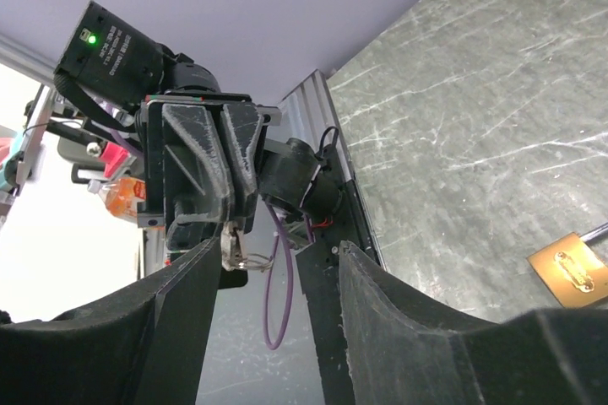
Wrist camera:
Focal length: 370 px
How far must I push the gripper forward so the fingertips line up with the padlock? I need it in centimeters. about 6.3 centimetres
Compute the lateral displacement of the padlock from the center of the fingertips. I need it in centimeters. 24.8 centimetres to the right
